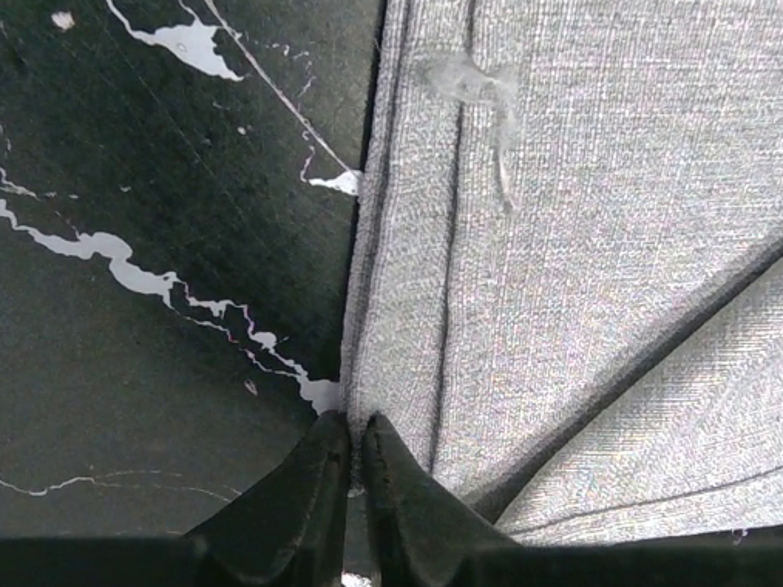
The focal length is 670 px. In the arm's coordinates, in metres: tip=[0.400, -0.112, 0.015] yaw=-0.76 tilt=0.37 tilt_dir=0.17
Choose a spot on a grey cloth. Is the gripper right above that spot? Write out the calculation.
Grey cloth: pixel (732, 84)
Spot straight below the gripper: (352, 421)
Error right in the image ≈ 0.071 m
Error up in the image ≈ 0.069 m
Image right, in the arm's axes = (cos(yaw), sin(yaw)) = (cos(-0.76), sin(-0.76)) = (0.725, -0.689)
Image up, in the arm's axes = (-sin(yaw), cos(yaw)) = (0.689, 0.725)
Move = error right · image right + error up · image up = 0.071 · (0.725, -0.689) + 0.069 · (0.689, 0.725) = (0.099, 0.001) m
Goal = tip + move = (0.400, -0.112) + (0.099, 0.001) = (0.499, -0.111) m
Distance to move = √(0.099² + 0.001²) = 0.099 m
Lined up (within 0.02 m)? 0.099 ≥ 0.02, so no
